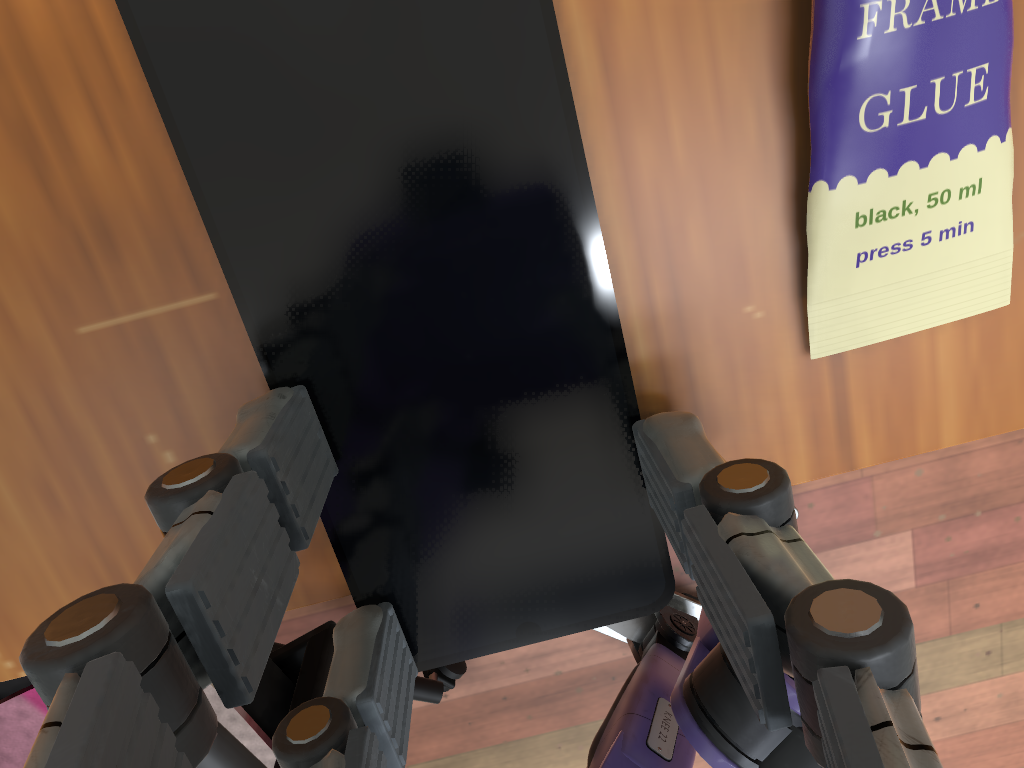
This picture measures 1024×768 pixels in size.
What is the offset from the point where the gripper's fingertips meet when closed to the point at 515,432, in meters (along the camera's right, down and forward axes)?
(0.002, -0.022, 0.015)

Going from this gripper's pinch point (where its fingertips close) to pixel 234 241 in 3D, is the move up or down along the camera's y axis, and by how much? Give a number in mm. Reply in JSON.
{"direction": "up", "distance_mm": 59}

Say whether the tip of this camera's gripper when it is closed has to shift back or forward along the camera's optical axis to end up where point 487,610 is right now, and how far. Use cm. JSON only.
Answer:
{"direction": "forward", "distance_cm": 3.1}

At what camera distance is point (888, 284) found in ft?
0.517

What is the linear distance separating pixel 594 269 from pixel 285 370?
6.4 centimetres

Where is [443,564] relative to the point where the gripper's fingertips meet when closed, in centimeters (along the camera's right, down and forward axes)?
(-1.4, 0.8, 2.5)

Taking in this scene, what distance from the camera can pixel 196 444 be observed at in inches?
6.48

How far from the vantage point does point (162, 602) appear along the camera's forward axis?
10.2 centimetres

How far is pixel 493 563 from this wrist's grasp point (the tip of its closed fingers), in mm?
28

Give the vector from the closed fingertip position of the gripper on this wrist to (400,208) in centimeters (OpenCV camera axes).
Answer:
(-2.0, -6.5, -0.3)

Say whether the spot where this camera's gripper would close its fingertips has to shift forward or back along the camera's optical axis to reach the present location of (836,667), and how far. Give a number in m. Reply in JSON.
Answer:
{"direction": "back", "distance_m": 0.058}

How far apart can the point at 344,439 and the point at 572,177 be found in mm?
70

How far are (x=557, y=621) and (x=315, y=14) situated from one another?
0.444 feet

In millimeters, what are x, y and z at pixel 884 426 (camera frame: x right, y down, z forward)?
(82, 9, 173)

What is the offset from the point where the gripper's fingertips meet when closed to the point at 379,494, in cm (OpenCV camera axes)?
(-2.7, -0.8, 1.8)

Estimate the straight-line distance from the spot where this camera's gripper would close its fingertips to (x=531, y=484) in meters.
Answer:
0.023

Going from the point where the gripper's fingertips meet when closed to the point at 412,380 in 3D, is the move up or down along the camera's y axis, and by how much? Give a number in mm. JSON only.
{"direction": "up", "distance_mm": 33}

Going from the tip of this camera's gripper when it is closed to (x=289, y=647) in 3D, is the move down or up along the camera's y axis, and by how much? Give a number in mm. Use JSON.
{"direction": "down", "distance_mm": 169}

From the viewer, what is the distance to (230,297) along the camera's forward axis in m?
0.154

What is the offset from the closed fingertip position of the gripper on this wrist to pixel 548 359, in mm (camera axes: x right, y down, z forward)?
(8, -37, 10)
